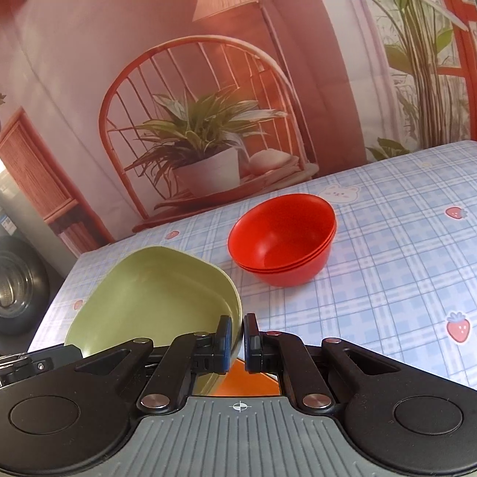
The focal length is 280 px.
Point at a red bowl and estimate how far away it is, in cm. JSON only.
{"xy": [283, 230], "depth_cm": 33.4}
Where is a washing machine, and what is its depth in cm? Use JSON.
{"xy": [11, 287], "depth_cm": 112.4}
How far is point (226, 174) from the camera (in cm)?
56.6
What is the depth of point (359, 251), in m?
0.293
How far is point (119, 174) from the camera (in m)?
0.574
